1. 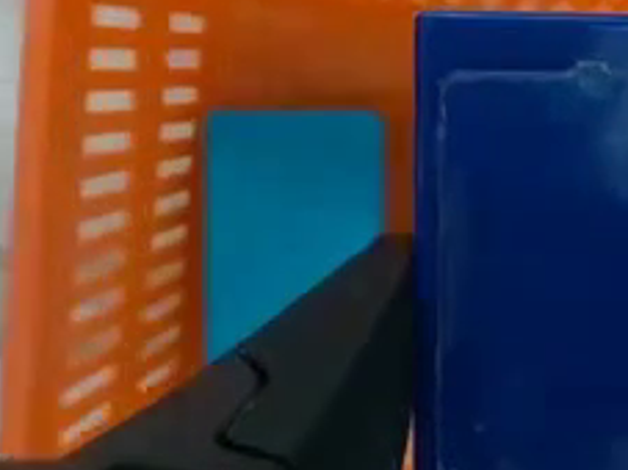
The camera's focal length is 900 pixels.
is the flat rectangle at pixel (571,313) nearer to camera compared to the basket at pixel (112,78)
Yes
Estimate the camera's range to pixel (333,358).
3.0 in
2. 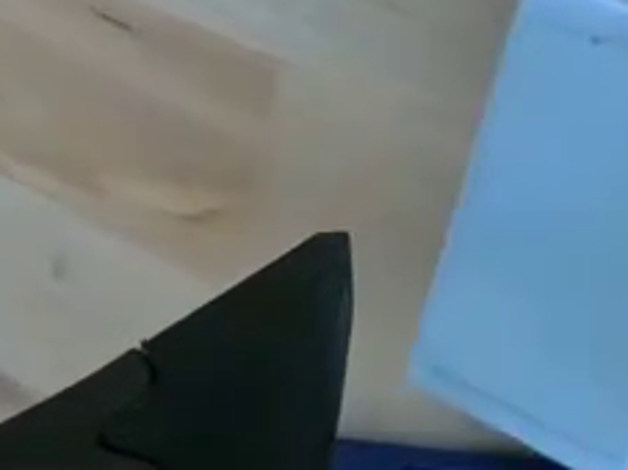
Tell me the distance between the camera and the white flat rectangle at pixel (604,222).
4.3 in
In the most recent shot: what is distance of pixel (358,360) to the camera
6.2 in
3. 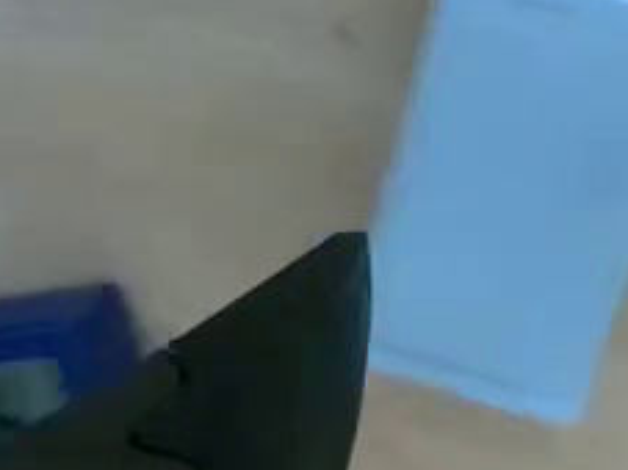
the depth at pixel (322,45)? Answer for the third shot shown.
5.2 in
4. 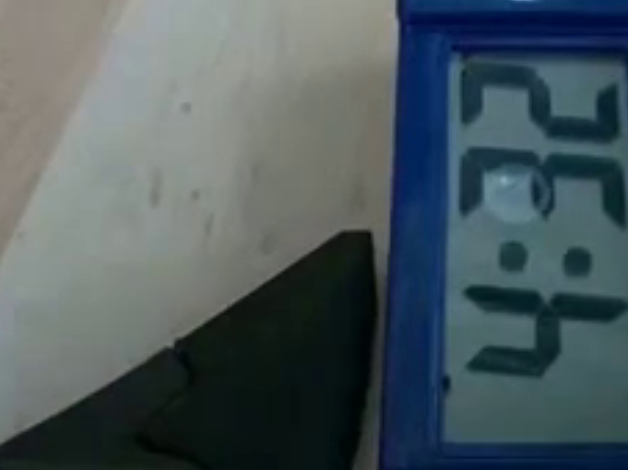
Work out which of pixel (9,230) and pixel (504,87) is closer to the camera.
Pixel (504,87)
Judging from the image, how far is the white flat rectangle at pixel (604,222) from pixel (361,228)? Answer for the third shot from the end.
1.9 in
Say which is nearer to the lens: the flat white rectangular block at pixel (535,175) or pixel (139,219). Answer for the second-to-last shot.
The flat white rectangular block at pixel (535,175)
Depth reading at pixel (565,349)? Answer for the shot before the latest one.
5.2 in
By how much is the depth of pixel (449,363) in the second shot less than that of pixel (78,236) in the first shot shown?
1.3 in
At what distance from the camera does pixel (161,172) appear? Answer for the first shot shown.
7.1 in
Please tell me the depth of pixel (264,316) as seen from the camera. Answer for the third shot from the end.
3.3 in
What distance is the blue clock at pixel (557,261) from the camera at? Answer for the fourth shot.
3.8 in
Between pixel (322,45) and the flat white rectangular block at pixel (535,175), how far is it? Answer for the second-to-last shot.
1.4 in
